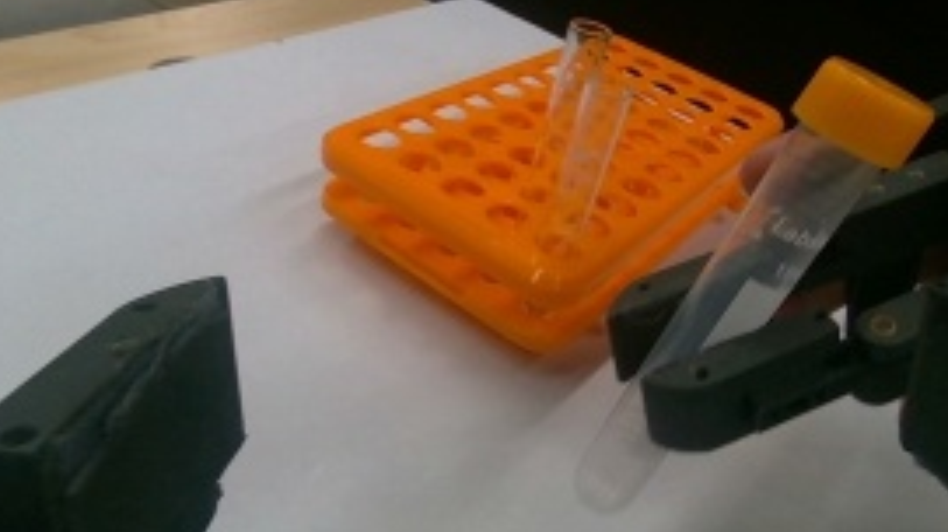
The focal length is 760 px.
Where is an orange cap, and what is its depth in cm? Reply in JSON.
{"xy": [851, 106], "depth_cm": 12.3}
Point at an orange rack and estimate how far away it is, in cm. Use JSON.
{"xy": [439, 187], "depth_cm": 29.1}
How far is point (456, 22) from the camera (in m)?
0.549
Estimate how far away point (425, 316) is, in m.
0.307
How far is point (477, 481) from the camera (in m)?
0.252
